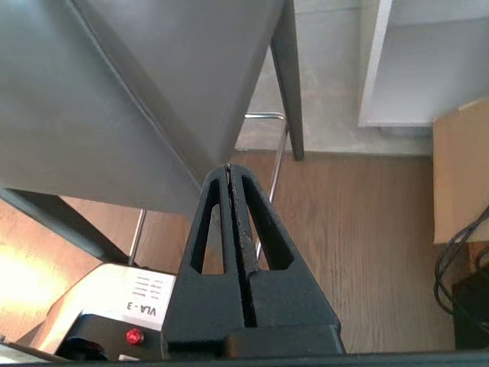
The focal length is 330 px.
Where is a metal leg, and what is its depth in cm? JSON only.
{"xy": [45, 207], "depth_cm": 51.8}
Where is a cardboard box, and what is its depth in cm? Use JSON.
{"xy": [470, 149], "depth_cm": 63.2}
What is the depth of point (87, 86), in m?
0.21
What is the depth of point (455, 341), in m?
0.65
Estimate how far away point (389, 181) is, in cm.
83.8
